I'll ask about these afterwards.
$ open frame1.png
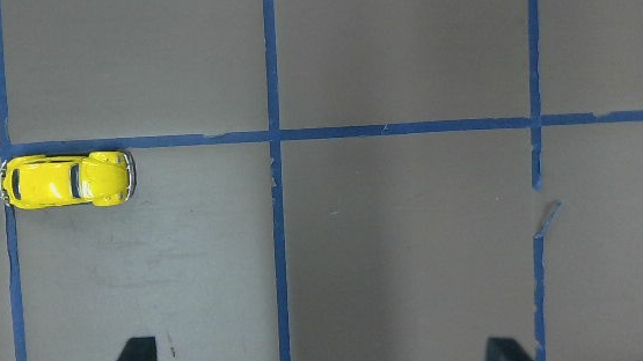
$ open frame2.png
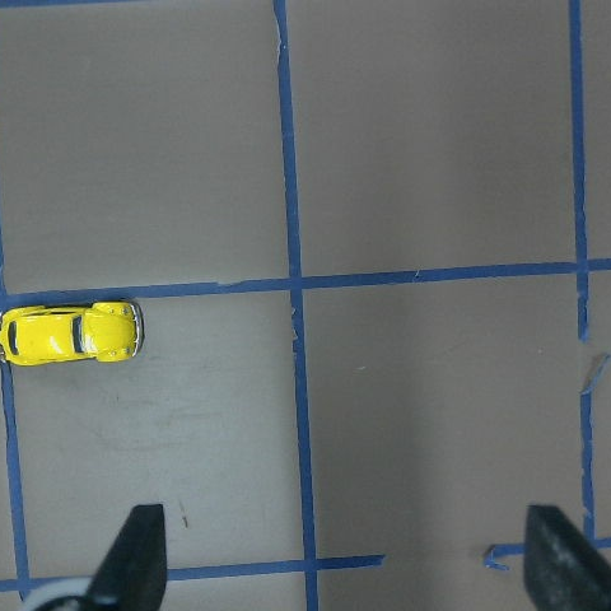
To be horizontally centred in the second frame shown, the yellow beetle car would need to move right.
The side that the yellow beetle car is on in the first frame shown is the left.
